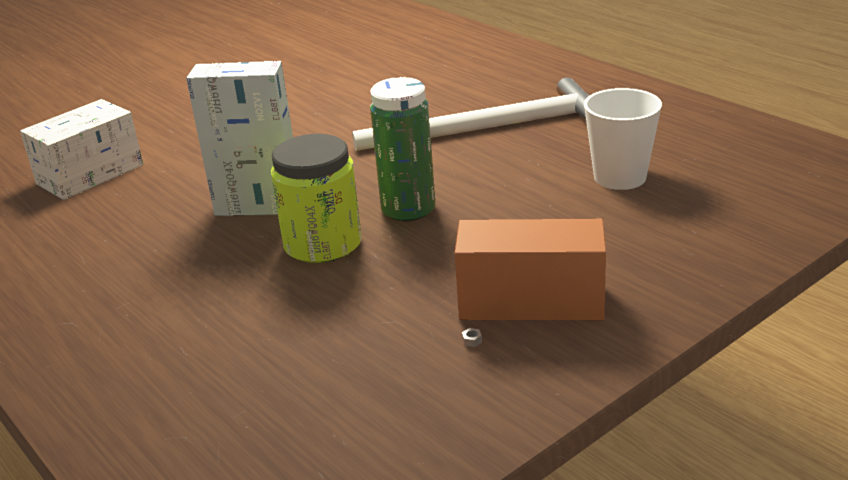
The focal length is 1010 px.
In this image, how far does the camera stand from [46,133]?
47.14 inches

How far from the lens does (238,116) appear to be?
1079mm

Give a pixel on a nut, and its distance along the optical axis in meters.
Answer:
(472,337), 0.920 meters

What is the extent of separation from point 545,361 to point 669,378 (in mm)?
108

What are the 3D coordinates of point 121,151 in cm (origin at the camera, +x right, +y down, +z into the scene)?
(-37.3, -10.9, 124.4)

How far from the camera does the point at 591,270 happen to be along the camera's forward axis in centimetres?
90.1

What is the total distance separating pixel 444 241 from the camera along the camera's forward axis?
106.7cm

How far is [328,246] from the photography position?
40.61 inches

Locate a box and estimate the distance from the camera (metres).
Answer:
[82, 148], 1.204 metres

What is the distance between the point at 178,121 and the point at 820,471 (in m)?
1.131

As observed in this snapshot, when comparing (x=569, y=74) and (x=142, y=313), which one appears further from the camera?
(x=569, y=74)

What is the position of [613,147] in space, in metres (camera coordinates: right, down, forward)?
(0.207, -0.101, 1.102)

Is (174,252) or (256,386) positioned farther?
(174,252)

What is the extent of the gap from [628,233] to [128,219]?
0.562 meters

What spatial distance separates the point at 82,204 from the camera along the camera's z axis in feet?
3.921

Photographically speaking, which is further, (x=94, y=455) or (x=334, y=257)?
(x=334, y=257)

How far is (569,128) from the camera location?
1.278 meters

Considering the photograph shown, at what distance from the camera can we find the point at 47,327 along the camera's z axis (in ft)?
3.223

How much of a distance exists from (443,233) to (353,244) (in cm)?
10.0
